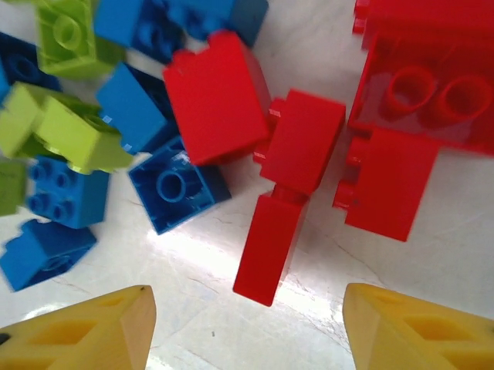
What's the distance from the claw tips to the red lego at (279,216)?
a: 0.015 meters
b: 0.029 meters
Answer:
b
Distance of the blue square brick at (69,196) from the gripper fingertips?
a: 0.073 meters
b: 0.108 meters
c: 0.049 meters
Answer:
b
